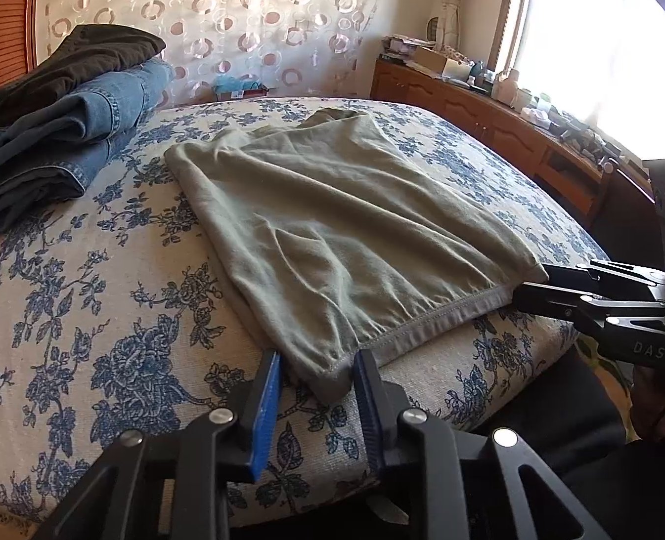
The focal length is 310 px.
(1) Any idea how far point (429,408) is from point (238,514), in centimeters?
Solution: Just about 9.3 cm.
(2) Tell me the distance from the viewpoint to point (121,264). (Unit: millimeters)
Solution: The depth is 151 mm.
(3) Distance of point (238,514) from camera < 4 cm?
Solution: nope
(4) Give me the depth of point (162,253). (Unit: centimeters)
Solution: Estimated at 16.2 cm.
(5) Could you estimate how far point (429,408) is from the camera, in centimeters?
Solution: The camera is 12.1 cm from point (429,408).
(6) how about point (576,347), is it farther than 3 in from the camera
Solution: yep
